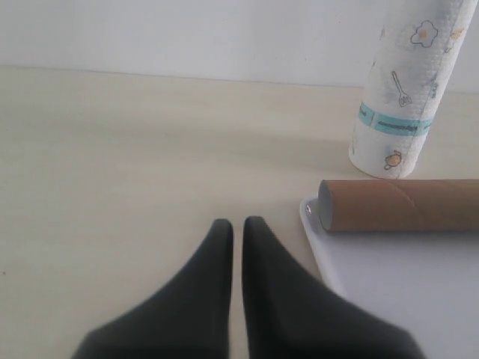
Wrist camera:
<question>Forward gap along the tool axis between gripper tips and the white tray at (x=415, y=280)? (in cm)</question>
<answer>Around 15.7 cm</answer>
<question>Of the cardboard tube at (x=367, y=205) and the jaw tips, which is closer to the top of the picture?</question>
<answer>The cardboard tube at (x=367, y=205)</answer>
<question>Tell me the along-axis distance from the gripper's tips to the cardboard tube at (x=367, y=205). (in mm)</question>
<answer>Around 182 mm</answer>
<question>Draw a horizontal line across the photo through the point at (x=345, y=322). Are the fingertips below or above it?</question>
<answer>Above</answer>
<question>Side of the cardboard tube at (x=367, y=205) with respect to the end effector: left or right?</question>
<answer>Right</answer>
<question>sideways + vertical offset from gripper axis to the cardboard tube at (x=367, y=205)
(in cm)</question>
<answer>10.9 cm to the right, 7.3 cm down</answer>
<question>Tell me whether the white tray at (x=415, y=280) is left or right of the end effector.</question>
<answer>Right</answer>
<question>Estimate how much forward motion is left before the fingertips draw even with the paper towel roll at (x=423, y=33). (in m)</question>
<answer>Around 0.279 m</answer>
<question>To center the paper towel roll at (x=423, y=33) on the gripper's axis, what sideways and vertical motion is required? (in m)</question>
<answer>0.177 m to the right, 0.063 m up</answer>
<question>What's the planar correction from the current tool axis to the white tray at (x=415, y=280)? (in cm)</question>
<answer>14.7 cm to the right, 13.0 cm down</answer>
